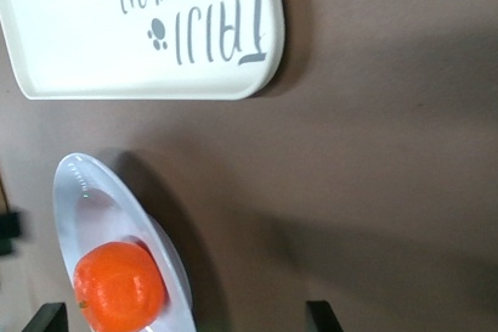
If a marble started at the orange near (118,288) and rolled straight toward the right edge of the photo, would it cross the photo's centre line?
yes
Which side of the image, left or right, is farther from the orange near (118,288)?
right
